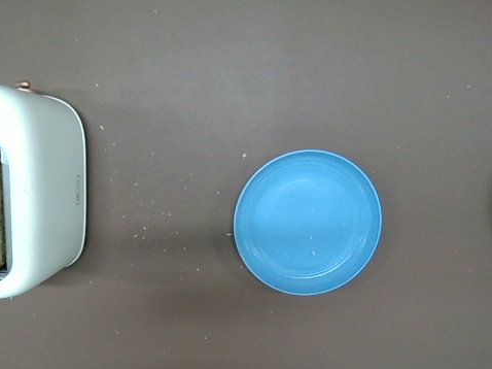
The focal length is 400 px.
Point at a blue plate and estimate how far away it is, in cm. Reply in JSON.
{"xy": [308, 217], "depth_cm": 55.1}
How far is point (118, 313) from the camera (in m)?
0.592
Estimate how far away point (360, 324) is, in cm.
58.9
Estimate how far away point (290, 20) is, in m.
0.505
